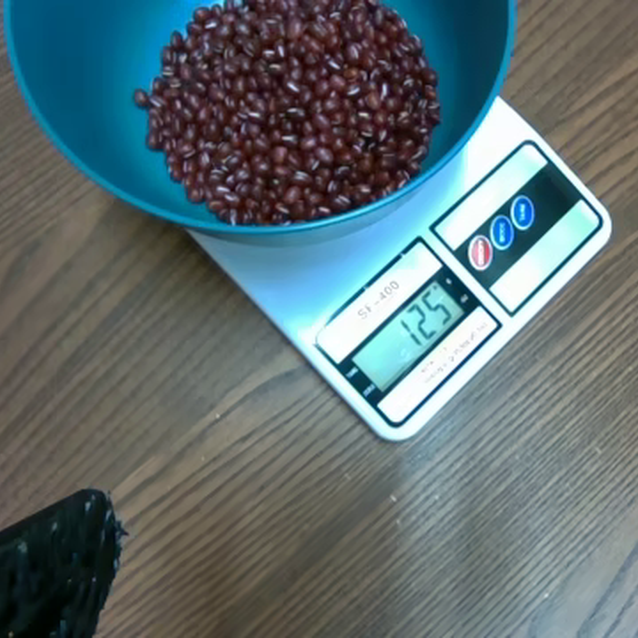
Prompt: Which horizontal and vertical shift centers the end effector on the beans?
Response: 42 millimeters left / 51 millimeters up.

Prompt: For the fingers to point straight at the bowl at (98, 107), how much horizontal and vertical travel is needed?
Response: 115 millimeters left / 50 millimeters up.

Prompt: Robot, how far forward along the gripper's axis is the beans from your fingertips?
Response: 179 millimeters.

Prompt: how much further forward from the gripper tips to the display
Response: 161 millimeters.

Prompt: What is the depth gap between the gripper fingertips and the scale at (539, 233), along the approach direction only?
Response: 192 millimeters.

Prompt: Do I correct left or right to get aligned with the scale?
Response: Right.

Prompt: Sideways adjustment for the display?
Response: 7 millimeters right.

